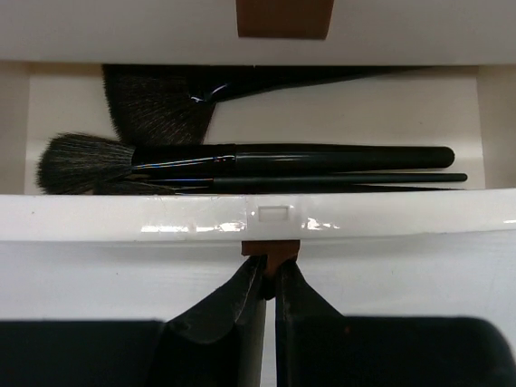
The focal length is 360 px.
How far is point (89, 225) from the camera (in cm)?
11.3
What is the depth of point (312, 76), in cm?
19.1
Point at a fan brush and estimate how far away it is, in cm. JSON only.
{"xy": [152, 104], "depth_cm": 18.8}
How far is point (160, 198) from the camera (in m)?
0.11
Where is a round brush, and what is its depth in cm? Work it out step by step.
Position in the image: (86, 160)
Edges: (39, 163), (451, 163)
Span in pixels = 451 − 39 = 412 px
Real span ≈ 22.2 cm
Distance from the camera = focal length × real span / span in pixels = 360 × 22.2 / 412 = 19.4 cm
